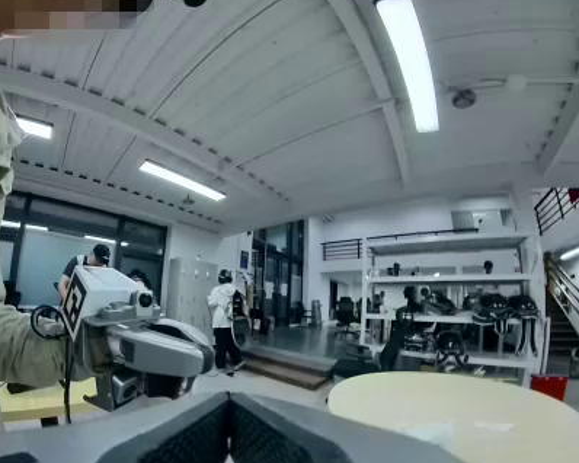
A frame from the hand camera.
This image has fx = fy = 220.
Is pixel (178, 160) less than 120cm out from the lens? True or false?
false

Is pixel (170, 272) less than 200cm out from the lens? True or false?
false

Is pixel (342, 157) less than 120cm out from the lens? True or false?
false

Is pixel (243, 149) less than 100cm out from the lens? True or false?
false

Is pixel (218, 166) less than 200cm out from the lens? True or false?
false

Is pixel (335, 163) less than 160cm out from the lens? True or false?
false

